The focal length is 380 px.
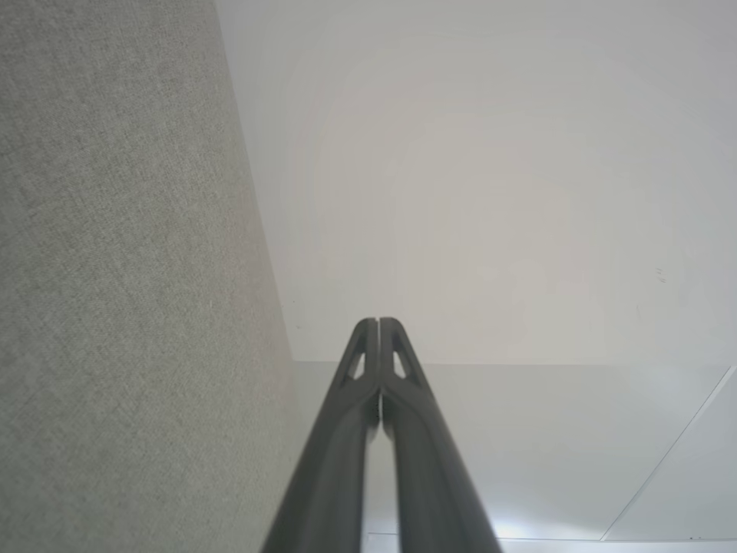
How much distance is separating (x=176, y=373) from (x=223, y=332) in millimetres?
61

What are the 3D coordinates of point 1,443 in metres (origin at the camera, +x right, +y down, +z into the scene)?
(-0.125, 0.057, 0.128)

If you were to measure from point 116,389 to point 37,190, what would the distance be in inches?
3.70

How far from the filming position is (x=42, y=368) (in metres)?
0.141

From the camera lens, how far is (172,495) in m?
0.226

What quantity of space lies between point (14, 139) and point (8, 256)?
0.134 ft

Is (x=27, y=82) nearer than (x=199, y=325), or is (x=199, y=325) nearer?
(x=27, y=82)

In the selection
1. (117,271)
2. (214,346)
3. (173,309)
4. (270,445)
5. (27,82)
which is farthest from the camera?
(270,445)

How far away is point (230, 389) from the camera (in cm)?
30.0

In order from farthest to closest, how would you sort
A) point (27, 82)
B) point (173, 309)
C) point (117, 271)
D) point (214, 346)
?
1. point (214, 346)
2. point (173, 309)
3. point (117, 271)
4. point (27, 82)

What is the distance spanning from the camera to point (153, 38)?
202 millimetres

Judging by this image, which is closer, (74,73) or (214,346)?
(74,73)

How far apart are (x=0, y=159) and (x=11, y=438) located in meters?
0.096

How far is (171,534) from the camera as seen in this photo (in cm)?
22.7

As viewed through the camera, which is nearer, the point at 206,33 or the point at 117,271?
the point at 117,271

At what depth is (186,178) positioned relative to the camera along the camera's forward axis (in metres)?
0.234

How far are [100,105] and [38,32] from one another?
3.5 centimetres

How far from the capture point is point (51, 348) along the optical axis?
0.475 feet

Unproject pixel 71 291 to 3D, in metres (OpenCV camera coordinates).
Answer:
(-0.119, 0.006, 0.152)

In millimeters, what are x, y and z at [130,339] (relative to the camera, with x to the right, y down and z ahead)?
(-116, 30, 186)

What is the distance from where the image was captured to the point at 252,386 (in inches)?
13.77

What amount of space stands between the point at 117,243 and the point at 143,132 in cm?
6.1

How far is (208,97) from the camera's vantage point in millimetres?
269
